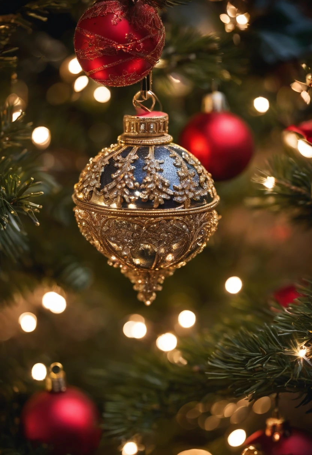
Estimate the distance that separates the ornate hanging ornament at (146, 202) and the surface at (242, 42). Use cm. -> 16.7
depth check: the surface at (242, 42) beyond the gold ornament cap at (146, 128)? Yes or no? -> yes
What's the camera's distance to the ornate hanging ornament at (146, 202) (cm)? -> 35.1
